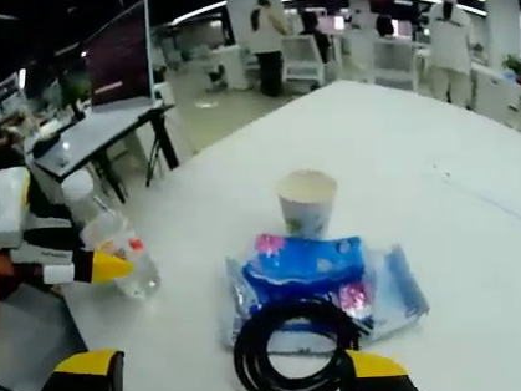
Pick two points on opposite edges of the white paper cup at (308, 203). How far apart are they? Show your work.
Physical size ≈ 5.9 cm
Edges: (279, 199), (331, 207)
Apparent size = √((331 − 279)² + (207 − 199)²) = 53 px
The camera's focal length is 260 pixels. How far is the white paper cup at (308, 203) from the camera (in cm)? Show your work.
Distance from the camera = focal length × physical size / apparent size = 260 × 5.9 / 53 = 28.9 cm
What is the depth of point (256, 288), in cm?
26.5
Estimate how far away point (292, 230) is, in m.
0.313
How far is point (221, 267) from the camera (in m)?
0.338
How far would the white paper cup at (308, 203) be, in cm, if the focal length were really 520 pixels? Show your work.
Distance from the camera = focal length × physical size / apparent size = 520 × 5.9 / 53 = 57.9 cm
